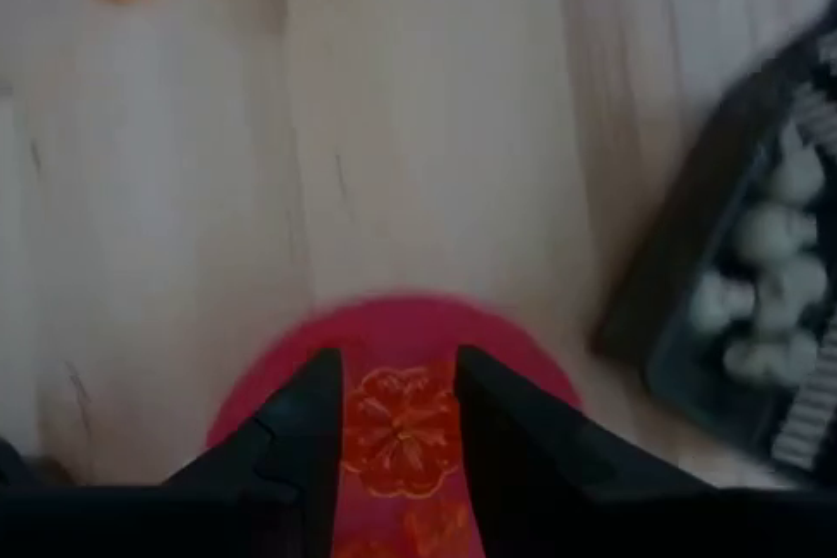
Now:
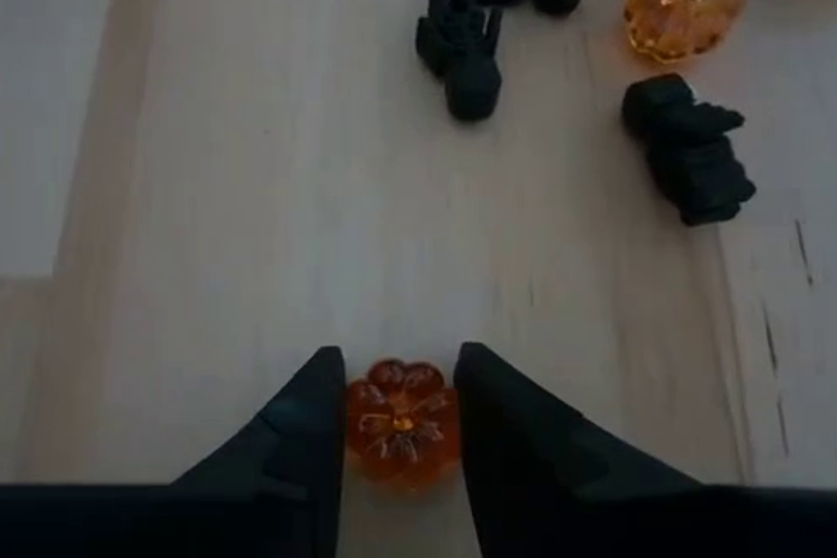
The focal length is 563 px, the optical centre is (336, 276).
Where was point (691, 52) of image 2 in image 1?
out of view
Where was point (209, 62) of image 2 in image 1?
out of view
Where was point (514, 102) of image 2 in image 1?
out of view
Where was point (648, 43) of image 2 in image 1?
out of view
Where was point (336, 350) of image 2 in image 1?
on the gripper
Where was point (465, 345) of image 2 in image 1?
on the gripper
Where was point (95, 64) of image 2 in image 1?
out of view
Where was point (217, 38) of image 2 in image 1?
out of view
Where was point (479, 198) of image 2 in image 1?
out of view
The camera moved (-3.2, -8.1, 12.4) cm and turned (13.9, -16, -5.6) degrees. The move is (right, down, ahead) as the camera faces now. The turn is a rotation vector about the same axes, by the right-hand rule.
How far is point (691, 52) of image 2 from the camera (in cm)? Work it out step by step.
Match in image 1: out of view, so can't triangulate
Depth: about 11.8 cm
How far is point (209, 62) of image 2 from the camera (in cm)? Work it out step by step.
Match in image 1: out of view, so can't triangulate
Depth: about 12.6 cm
